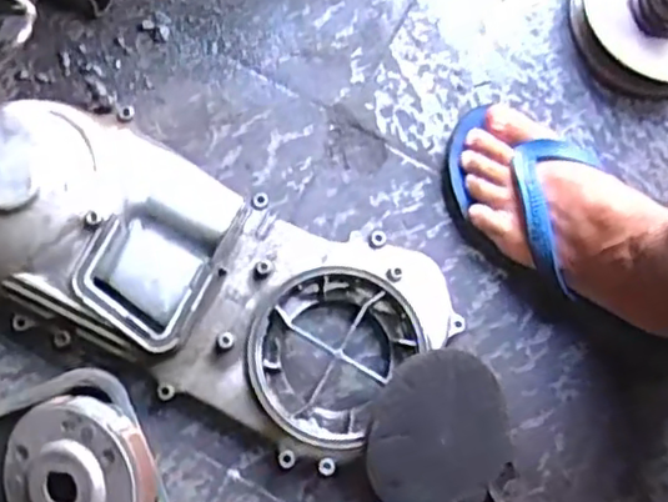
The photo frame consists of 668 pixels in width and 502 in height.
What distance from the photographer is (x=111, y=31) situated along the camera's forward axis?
663mm

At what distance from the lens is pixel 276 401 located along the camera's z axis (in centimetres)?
59.7

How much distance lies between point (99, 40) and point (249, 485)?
0.400 meters

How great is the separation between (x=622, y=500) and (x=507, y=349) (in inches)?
5.70

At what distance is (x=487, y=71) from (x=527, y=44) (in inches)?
1.79

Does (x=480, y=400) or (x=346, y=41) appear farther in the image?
(x=346, y=41)

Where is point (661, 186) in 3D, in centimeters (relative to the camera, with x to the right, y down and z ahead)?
(28.3, -5.6, 68.0)

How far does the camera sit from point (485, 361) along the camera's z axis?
25.39 inches

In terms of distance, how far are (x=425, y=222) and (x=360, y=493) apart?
225mm

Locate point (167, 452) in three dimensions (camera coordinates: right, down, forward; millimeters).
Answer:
(-131, 159, 605)

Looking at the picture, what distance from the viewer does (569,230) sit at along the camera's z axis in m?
0.607

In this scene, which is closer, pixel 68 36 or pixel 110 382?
pixel 110 382

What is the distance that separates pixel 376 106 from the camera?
0.673 m

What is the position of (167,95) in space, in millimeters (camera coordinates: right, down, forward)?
(-145, -136, 657)

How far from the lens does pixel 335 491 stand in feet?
1.983

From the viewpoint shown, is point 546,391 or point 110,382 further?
point 546,391

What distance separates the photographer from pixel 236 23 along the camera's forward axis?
0.674 m

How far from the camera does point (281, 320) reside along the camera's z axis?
23.95 inches

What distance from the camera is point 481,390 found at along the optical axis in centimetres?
61.0

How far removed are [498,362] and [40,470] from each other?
0.365 metres

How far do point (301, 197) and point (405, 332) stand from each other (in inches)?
5.64
